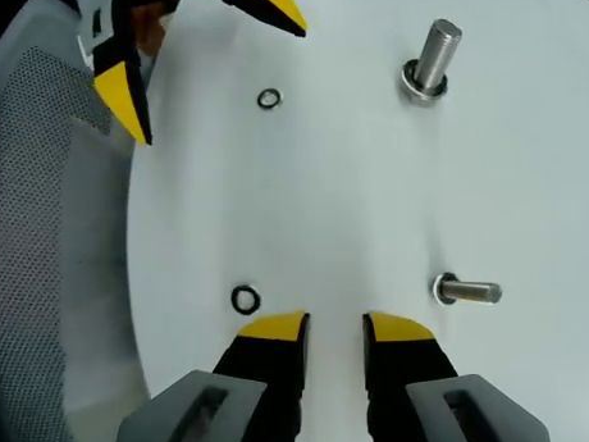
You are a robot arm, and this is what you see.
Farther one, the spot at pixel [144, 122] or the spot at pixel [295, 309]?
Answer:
Of the spot at pixel [144, 122] and the spot at pixel [295, 309], the one farther from the camera is the spot at pixel [295, 309].
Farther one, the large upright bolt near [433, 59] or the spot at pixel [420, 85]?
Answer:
Of the large upright bolt near [433, 59] and the spot at pixel [420, 85], the one farther from the camera is the spot at pixel [420, 85].
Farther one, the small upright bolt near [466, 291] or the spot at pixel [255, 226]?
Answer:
Of the small upright bolt near [466, 291] and the spot at pixel [255, 226], the one farther from the camera is the spot at pixel [255, 226].
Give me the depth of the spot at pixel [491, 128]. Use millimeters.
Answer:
The distance from the camera to the spot at pixel [491, 128] is 158 millimeters.
